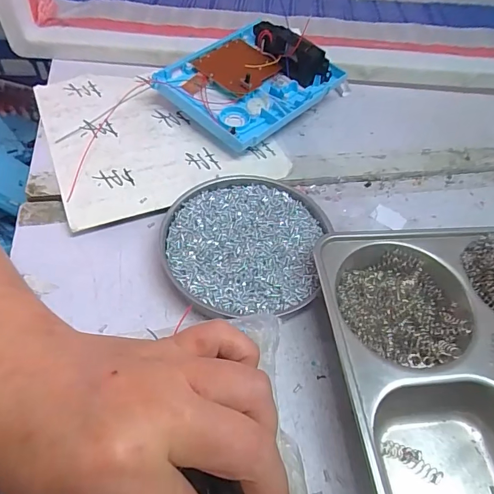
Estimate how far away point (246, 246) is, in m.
0.331
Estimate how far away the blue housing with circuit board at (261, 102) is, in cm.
44.2
